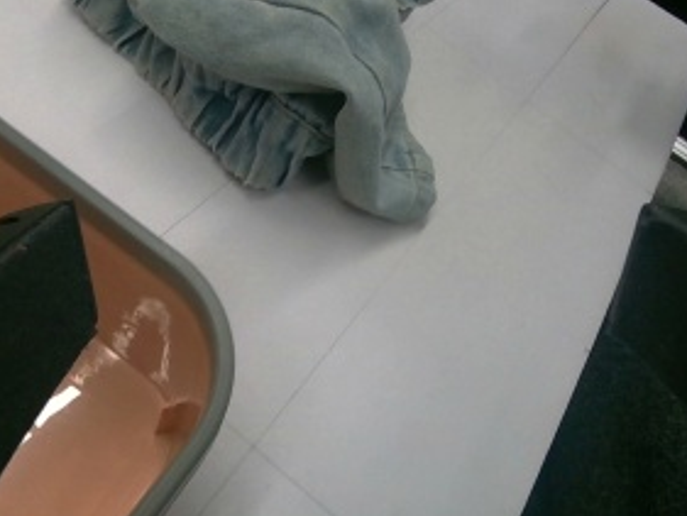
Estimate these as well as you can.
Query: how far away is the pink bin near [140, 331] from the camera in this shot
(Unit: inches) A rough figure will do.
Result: 7
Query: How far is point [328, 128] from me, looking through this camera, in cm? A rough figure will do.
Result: 24
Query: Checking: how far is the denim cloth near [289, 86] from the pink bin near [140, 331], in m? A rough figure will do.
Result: 0.12
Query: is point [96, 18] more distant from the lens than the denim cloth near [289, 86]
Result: yes
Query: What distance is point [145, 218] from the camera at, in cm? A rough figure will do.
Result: 24
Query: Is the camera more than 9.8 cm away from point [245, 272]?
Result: yes
